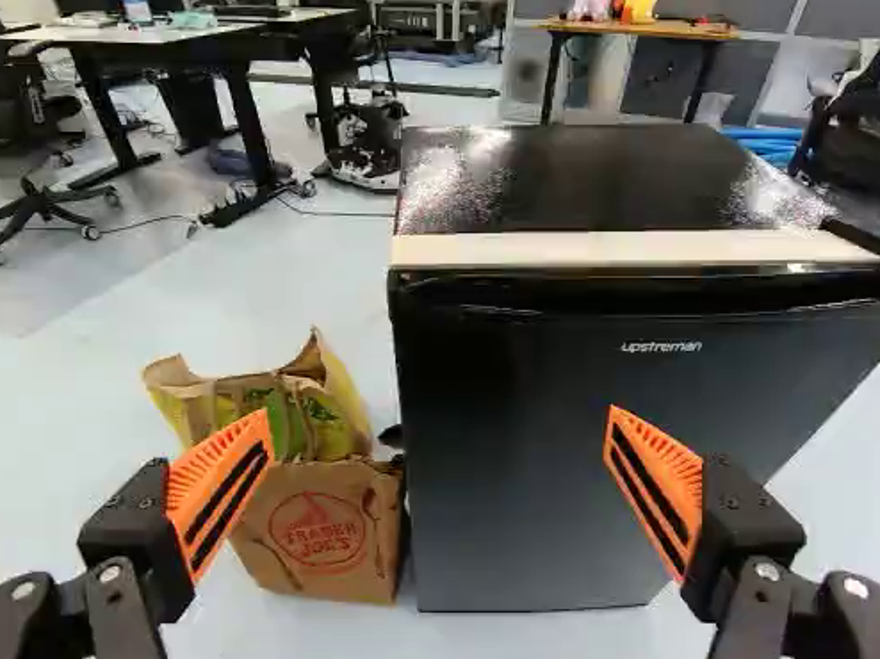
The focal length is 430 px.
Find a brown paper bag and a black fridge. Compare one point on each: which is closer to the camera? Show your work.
Brown paper bag: at (316, 533), depth ≈ 78.3 cm
Black fridge: at (581, 269), depth ≈ 34.2 cm
Depths: 34.2 < 78.3
Answer: black fridge
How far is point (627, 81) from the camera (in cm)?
283.1
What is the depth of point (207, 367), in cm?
133.4
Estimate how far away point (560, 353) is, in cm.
36.8
